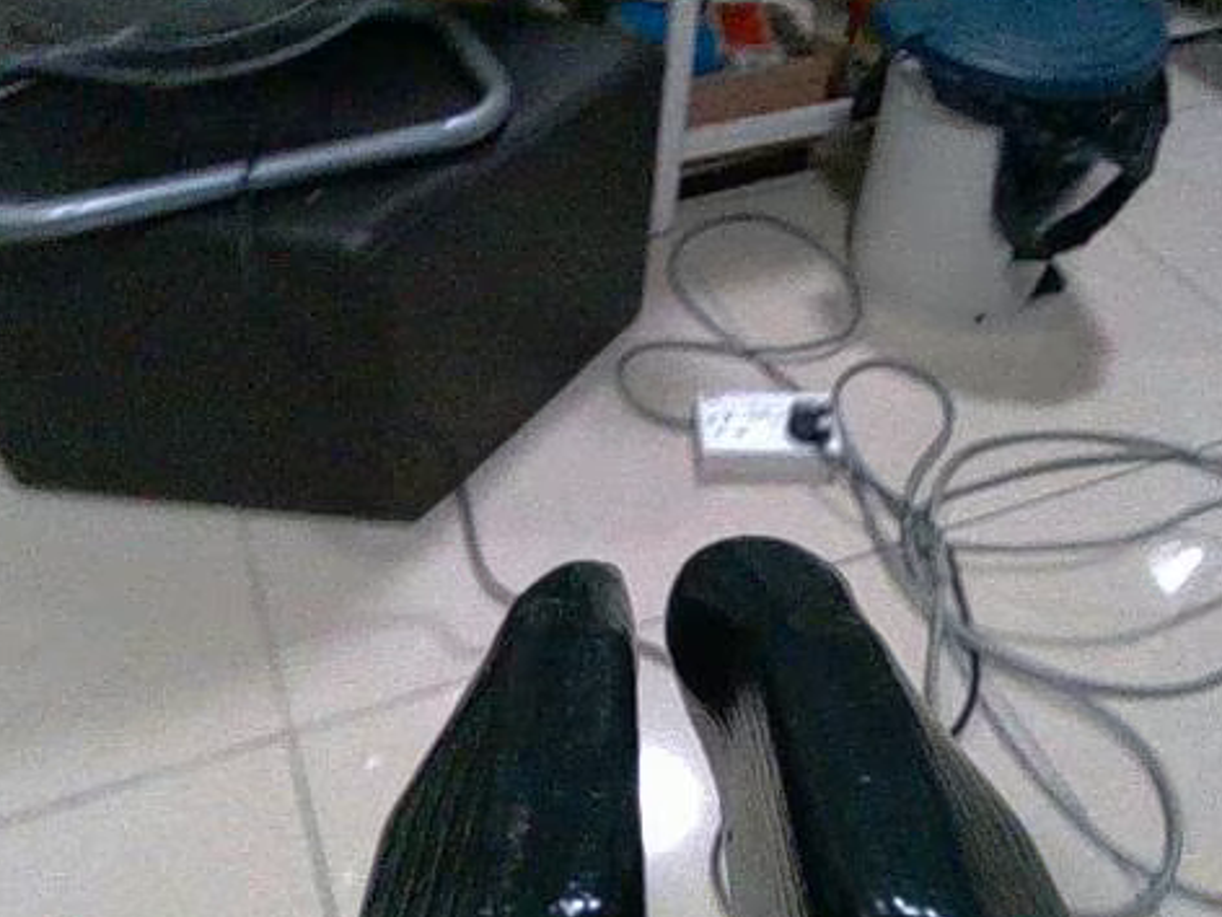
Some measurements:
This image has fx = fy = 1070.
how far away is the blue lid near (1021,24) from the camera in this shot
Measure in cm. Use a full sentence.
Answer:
From the viewpoint of this photo, the blue lid near (1021,24) is 96.6 cm away.
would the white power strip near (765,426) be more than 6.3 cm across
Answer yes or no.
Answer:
Yes.
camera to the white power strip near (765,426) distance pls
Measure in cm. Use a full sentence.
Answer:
In camera coordinates, the white power strip near (765,426) has a depth of 101.5 cm.
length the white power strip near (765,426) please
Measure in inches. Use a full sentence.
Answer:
The span of the white power strip near (765,426) along its longest direction is 5.4 in.
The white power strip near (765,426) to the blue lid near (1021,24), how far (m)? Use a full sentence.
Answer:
The blue lid near (1021,24) lies at a distance from the white power strip near (765,426) of about 0.430 m.
